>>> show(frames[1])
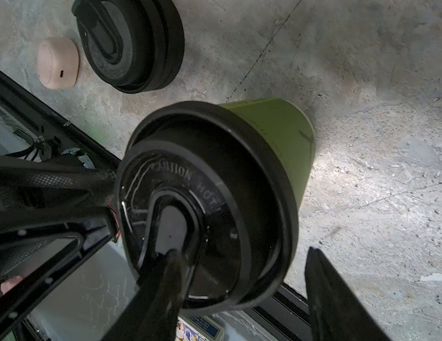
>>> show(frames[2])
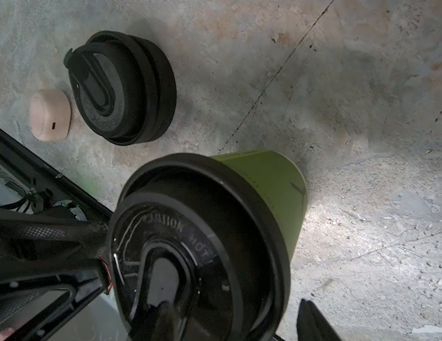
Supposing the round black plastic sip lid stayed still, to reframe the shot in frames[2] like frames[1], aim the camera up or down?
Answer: down
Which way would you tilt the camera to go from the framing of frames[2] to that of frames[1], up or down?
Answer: down
